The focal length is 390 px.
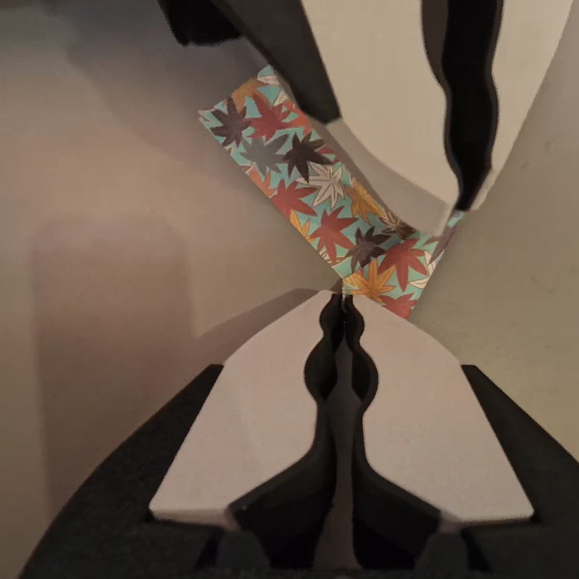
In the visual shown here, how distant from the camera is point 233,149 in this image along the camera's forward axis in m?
0.156

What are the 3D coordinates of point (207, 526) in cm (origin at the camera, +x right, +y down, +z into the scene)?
(-1.2, 3.8, 6.1)

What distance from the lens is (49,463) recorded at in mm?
142

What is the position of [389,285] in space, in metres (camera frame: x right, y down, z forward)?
(0.039, -0.001, 0.142)

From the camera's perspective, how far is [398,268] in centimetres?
14.1

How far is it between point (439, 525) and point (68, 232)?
0.492ft

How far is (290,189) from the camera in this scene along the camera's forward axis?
0.152 m

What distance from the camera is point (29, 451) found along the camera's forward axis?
0.143 meters

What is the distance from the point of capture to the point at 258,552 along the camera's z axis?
5.4cm

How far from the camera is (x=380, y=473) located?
0.064m

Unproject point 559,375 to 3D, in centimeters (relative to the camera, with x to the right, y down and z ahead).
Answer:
(10.5, 3.4, 13.5)

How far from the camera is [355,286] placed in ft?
0.475

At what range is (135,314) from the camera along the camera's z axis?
0.149m
